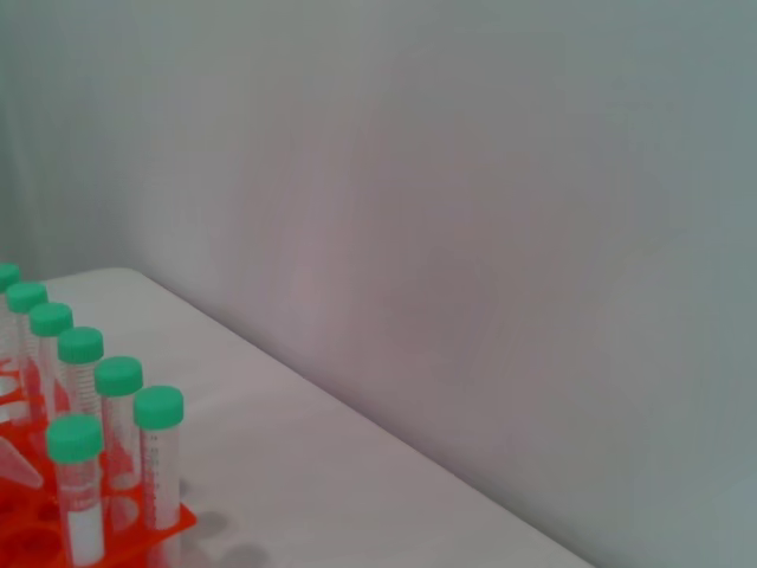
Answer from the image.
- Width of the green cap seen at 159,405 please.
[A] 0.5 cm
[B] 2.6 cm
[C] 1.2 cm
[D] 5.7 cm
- B
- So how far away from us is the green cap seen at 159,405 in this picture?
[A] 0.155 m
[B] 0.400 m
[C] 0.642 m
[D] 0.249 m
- B
